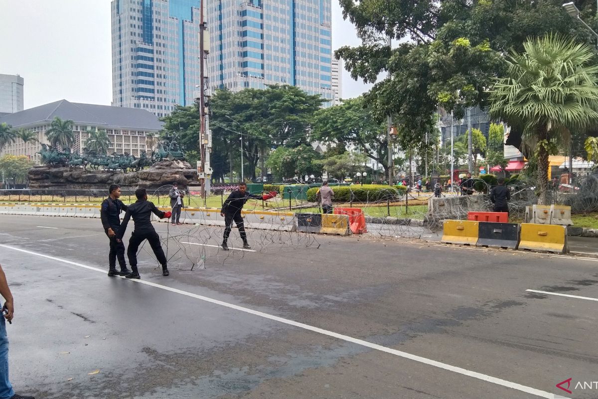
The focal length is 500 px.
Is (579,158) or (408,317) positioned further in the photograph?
(579,158)

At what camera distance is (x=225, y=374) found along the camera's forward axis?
4926mm

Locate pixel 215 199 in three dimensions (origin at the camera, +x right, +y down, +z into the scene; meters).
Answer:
(-6.24, 0.02, 36.84)

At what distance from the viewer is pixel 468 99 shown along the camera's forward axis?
1816 centimetres

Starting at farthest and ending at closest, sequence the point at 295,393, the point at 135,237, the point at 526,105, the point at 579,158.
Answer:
the point at 579,158, the point at 526,105, the point at 135,237, the point at 295,393

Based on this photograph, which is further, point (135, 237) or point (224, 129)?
point (224, 129)

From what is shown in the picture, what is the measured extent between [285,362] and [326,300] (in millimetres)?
2751

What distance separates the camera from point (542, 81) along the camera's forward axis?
52.2ft

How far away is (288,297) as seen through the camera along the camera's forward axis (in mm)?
8180

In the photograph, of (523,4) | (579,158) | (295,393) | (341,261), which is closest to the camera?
(295,393)

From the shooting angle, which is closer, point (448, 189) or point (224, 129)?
point (448, 189)

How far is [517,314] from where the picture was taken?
6.96 meters

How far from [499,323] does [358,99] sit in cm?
5870

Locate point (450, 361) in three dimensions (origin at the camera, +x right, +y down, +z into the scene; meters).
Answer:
(1.57, 1.68, 5.16)

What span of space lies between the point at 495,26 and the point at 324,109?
4827cm

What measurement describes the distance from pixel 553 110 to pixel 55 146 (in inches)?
2182

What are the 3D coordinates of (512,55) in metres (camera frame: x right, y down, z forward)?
(8.35, -5.65, 19.42)

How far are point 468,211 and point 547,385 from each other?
44.2 feet

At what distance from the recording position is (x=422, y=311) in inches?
282

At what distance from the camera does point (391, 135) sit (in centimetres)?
3025

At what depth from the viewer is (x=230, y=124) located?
243 feet

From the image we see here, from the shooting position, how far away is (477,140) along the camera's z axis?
74.1 metres

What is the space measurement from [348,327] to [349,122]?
186 ft
